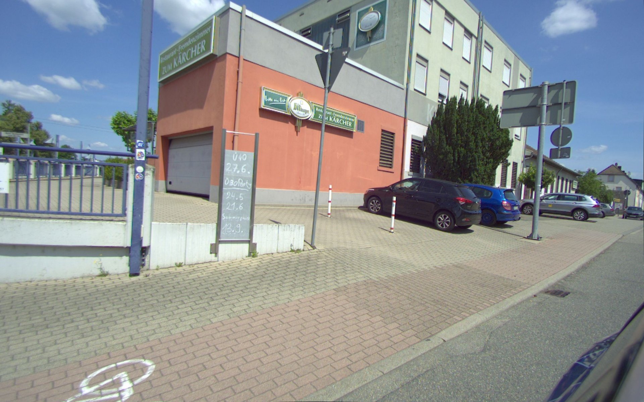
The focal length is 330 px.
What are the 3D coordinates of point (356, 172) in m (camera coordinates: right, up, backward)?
(1.50, 0.94, -12.98)

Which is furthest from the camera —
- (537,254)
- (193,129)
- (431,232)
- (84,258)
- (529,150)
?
(529,150)

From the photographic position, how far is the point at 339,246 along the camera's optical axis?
646 cm

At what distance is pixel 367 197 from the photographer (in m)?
12.3

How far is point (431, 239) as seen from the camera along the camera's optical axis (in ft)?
27.8

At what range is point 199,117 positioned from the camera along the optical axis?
10227 mm

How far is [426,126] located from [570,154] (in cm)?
714

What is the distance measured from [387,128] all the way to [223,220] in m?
10.4

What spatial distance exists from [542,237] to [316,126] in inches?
311

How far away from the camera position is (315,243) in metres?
6.29

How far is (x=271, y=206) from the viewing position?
387 inches

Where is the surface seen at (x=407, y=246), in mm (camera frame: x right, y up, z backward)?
(1989, -1047, -7390)

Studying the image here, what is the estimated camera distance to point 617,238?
36.9ft

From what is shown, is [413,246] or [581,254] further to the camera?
[581,254]

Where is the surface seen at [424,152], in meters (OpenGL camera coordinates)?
(5.05, 2.05, -15.71)

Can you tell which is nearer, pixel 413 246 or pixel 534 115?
pixel 413 246

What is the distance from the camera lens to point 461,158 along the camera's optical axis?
1455 centimetres

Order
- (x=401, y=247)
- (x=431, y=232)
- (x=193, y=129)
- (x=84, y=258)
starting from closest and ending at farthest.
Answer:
(x=84, y=258)
(x=401, y=247)
(x=431, y=232)
(x=193, y=129)

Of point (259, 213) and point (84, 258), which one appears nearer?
point (84, 258)

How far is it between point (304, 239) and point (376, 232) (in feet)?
8.37

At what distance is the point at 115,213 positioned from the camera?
15.9ft

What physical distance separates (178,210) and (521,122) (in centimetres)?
1079

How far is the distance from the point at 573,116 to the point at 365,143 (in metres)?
6.63
